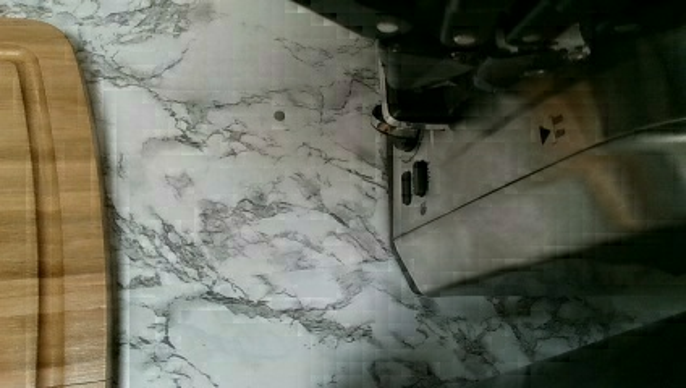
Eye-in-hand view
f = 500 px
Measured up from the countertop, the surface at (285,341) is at 0 cm.
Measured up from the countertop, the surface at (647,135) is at 16 cm.
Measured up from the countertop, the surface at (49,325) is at 2 cm.
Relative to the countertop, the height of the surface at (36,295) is 2 cm.
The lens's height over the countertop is 26 cm.
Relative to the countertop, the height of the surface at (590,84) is 16 cm.
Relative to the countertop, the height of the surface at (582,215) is 14 cm.
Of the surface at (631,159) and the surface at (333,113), the surface at (631,159) is higher.
